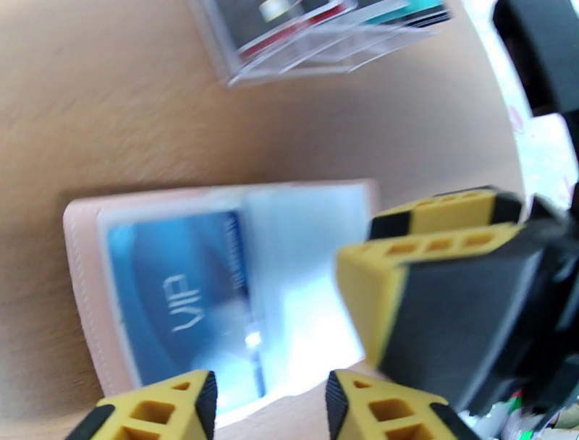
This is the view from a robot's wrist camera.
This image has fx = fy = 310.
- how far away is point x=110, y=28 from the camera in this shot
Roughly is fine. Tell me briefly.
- Depth: 10 centimeters.
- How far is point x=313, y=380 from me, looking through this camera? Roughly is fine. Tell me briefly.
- Somewhere near 14 centimeters.
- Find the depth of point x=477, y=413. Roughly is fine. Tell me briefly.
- 6 centimeters from the camera.
